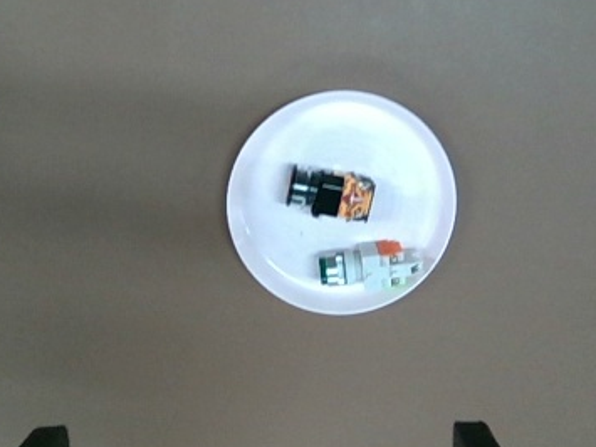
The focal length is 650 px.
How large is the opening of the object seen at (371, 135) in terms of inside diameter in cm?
approximately 17.4 cm

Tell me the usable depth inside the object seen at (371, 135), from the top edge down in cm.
approximately 1.1 cm

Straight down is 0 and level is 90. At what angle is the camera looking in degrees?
approximately 15°

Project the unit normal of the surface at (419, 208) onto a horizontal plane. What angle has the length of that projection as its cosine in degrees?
approximately 86°

